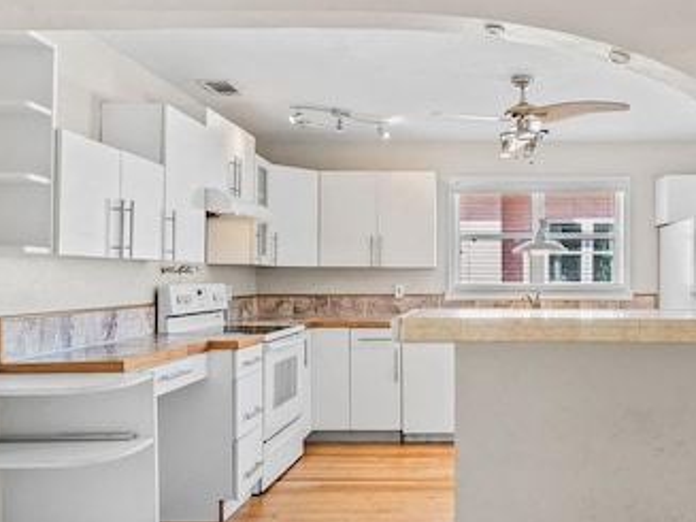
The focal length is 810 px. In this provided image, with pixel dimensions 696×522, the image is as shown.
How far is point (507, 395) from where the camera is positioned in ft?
7.91

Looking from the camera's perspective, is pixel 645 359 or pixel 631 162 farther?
pixel 631 162

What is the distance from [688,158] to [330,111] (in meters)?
2.96

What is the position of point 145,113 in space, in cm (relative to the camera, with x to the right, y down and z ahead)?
(-95, -71, 406)

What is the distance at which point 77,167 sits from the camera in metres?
3.30

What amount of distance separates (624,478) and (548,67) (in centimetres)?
245

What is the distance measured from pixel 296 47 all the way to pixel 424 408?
2.87 metres

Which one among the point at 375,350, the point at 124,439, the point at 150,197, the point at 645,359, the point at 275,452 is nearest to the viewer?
the point at 645,359

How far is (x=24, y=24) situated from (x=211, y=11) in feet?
1.98

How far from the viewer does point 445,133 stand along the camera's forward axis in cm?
614

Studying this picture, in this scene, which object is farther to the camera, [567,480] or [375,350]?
[375,350]

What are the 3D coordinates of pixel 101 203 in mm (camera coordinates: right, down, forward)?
(-1000, -237, 3503)

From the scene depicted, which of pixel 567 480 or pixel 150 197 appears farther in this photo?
pixel 150 197

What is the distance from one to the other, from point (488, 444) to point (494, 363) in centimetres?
25

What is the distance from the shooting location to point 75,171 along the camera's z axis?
3.28 m

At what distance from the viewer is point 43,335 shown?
346cm

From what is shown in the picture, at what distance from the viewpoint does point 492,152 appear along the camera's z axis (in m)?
6.44

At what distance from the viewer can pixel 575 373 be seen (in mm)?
2377

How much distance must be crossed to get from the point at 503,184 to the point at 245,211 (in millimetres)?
2389

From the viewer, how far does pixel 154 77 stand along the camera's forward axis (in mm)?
4610

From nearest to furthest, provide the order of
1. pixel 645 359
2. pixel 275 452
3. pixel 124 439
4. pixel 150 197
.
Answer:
pixel 645 359, pixel 124 439, pixel 150 197, pixel 275 452

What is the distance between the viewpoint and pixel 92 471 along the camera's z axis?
10.3 ft

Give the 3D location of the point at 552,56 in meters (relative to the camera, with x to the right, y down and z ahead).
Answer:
(1.02, -1.02, 3.93)
